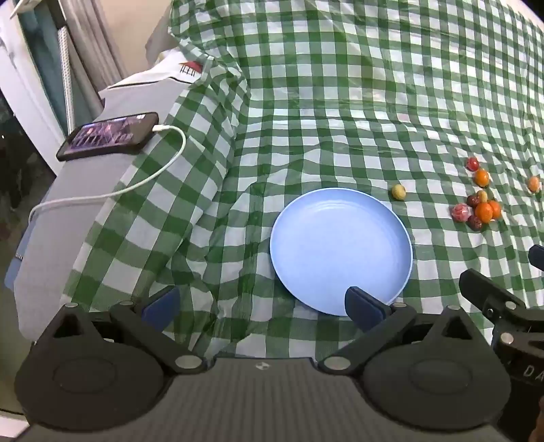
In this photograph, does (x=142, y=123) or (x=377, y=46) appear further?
(x=377, y=46)

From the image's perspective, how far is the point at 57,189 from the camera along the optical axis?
0.789 ft

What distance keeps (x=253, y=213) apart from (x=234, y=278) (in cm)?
11.0

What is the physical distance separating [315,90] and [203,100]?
0.288m

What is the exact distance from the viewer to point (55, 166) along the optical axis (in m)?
0.705

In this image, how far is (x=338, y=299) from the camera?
0.299 m

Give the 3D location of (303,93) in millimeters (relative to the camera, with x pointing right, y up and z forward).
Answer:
(93, 320, 543)

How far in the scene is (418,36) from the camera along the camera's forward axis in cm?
40.6

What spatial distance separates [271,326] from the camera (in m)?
0.282

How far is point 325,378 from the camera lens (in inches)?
2.13

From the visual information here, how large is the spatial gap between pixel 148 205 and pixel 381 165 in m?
0.401

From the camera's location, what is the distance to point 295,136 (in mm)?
495

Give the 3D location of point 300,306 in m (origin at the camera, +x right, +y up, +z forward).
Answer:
(0.044, -0.098, 0.297)

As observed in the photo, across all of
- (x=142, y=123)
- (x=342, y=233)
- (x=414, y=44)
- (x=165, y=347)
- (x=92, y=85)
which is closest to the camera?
(x=165, y=347)

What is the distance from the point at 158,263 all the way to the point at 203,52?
46.6 centimetres

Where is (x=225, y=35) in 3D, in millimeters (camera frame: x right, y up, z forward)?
(-93, 461, 475)

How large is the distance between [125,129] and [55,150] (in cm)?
71.4

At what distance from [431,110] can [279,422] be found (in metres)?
0.704

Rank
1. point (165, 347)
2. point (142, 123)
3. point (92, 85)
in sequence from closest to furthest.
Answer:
point (165, 347)
point (142, 123)
point (92, 85)

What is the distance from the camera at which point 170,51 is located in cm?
46.1

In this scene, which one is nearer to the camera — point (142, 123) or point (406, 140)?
point (142, 123)

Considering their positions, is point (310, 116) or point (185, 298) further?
point (310, 116)

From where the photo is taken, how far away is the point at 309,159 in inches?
17.55
